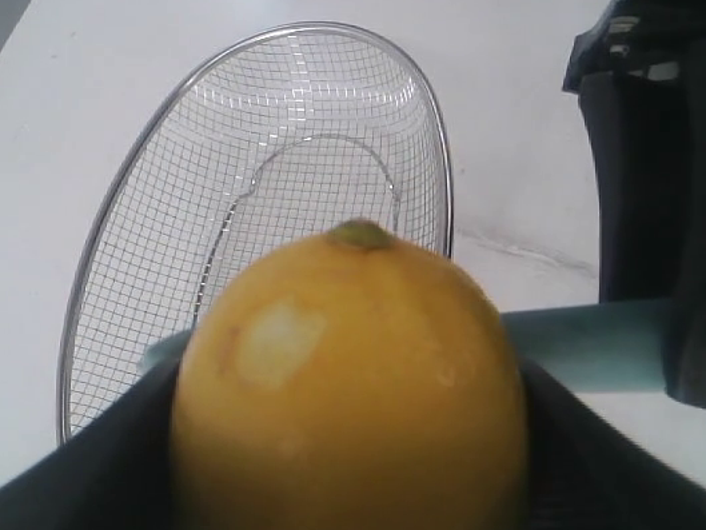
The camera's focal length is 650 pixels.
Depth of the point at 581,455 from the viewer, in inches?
Around 3.4 inches

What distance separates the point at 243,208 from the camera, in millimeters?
Around 443 millimeters

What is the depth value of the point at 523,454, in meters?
Around 0.098 meters

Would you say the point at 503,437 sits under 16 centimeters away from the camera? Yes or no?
Yes

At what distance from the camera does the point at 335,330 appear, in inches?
Around 3.4 inches

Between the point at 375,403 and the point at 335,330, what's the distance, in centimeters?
Around 1.1 centimeters

